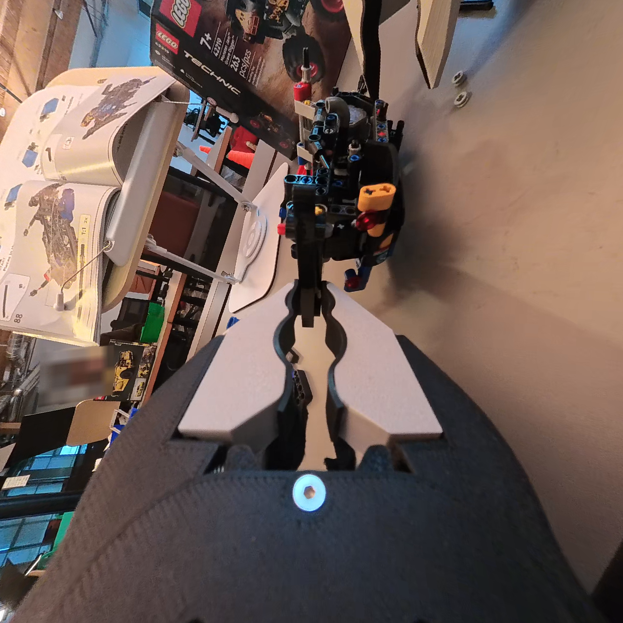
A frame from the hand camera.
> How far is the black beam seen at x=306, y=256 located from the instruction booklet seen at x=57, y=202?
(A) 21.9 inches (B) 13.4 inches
B
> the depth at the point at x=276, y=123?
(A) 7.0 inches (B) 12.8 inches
B
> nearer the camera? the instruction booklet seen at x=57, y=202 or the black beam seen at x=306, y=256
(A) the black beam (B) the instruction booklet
A
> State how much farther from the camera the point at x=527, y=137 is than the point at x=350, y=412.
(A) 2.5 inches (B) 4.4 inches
A
